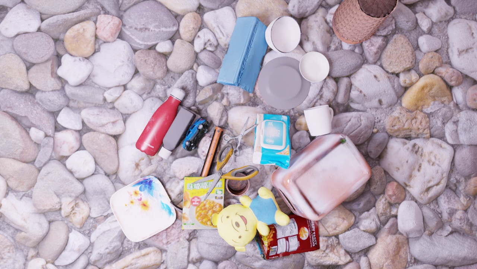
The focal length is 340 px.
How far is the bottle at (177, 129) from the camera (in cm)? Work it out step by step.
Edges: (188, 109), (164, 159)
Real size parallel to the image plane ≈ 17.9 cm
Size in the image = √((188 - 164)² + (159 - 109)²) = 55 px
Distance = focal length · real size / size in the image = 340 · 17.9 / 55 = 110.7 cm
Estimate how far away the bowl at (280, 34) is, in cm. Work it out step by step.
Edges: (283, 15), (283, 53)
Real size parallel to the image plane ≈ 12.1 cm
Size in the image = 53 - 15 = 38 px
Distance = focal length · real size / size in the image = 340 · 12.1 / 38 = 108.3 cm
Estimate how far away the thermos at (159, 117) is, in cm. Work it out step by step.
Edges: (178, 87), (144, 153)
Real size parallel to the image plane ≈ 24.1 cm
Size in the image = √((178 - 144)² + (153 - 87)²) = 74 px
Distance = focal length · real size / size in the image = 340 · 24.1 / 74 = 110.7 cm
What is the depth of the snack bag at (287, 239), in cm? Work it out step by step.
Edges: (255, 241), (318, 228)
Real size parallel to the image plane ≈ 20.8 cm
Size in the image = √((318 - 255)² + (241 - 228)²) = 64 px
Distance = focal length · real size / size in the image = 340 · 20.8 / 64 = 110.5 cm
